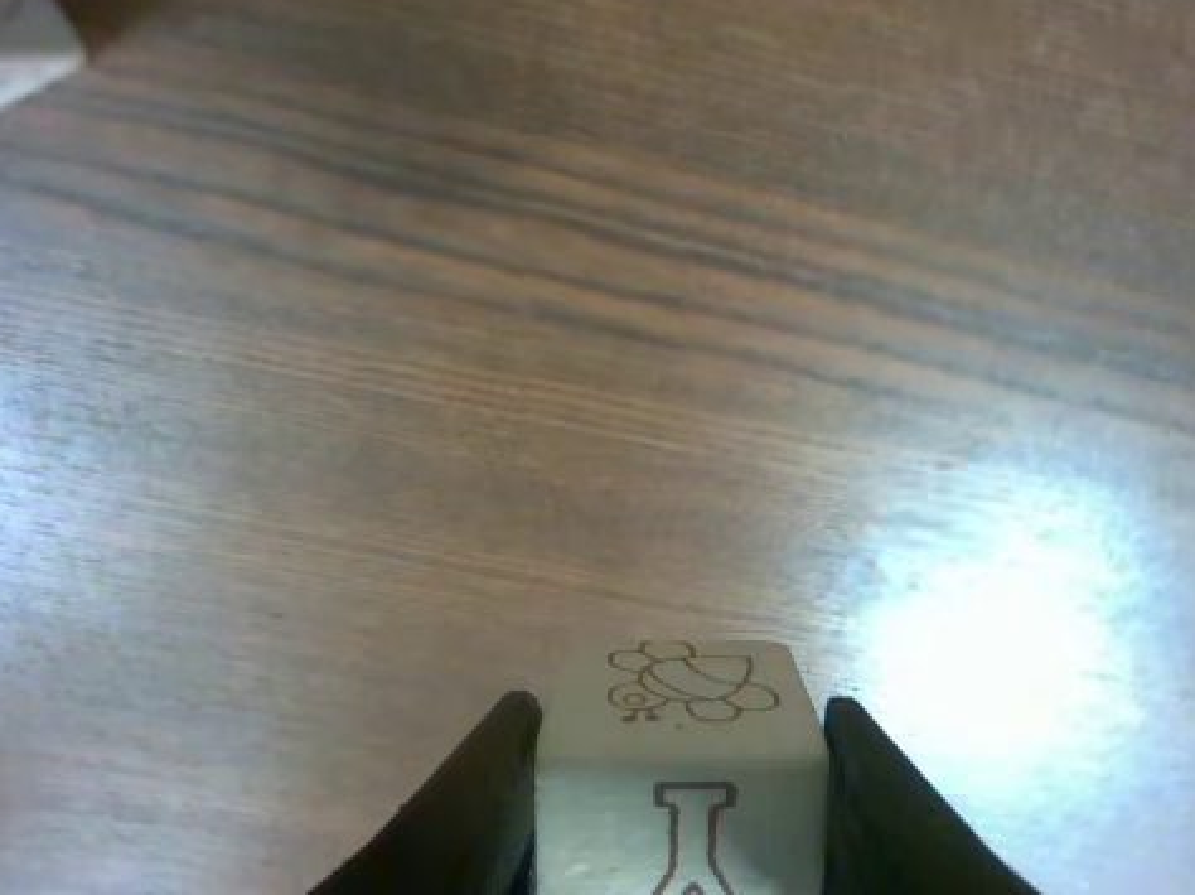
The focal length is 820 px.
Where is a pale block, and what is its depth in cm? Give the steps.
Location: (681, 760)
Opposite edges: (538, 767), (828, 767)
Span in the image = 828 − 538 = 290 px
True span ≈ 2.8 cm
Depth = focal length × true span ÷ span in the image = 820 × 2.8 ÷ 290 = 7.9 cm
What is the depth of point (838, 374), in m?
0.183
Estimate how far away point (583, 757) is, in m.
0.080
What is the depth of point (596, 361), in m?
0.182
